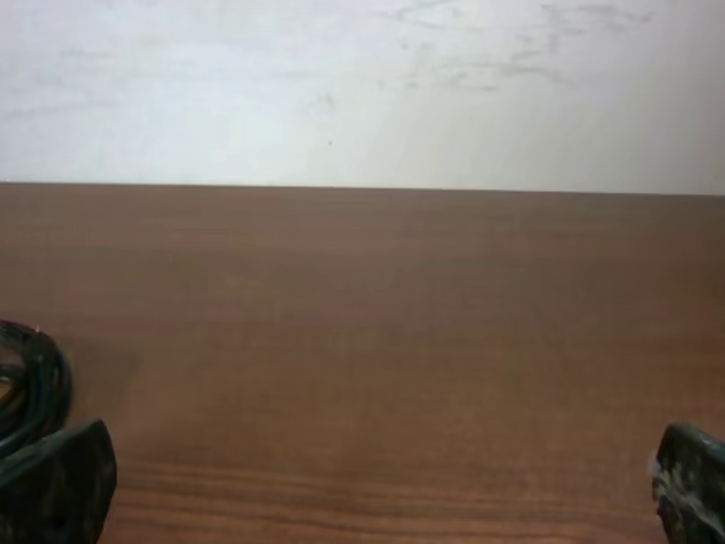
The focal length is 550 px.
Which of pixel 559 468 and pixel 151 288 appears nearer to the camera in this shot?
pixel 559 468

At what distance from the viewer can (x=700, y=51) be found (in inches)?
20.73

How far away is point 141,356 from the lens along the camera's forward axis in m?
0.386

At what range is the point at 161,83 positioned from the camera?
589mm

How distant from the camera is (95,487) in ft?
0.301

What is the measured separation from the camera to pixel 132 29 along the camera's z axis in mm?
563

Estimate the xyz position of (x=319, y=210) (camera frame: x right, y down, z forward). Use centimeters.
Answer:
(-4.5, -6.5, 58.4)

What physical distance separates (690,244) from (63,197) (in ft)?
2.165

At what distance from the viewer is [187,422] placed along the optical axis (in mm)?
333

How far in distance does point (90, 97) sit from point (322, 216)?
29.0 cm

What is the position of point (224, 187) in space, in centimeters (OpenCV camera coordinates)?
(-16.0, -9.9, 64.2)

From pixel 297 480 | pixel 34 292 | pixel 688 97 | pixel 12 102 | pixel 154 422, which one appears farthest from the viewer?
pixel 12 102

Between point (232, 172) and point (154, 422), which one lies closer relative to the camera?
point (154, 422)

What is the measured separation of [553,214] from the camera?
56.7 centimetres

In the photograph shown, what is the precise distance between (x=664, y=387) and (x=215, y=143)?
0.500m

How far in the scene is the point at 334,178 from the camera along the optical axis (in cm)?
62.9

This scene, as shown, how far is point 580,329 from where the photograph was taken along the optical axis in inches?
15.74

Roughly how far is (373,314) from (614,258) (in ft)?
0.766

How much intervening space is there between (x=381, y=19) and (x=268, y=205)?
0.731 feet

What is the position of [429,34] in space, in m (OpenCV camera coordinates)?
(0.067, -0.237, 0.541)

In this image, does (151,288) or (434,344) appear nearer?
(434,344)

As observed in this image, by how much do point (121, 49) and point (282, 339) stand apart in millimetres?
384

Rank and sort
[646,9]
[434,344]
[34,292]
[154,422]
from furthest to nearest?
[646,9], [34,292], [434,344], [154,422]
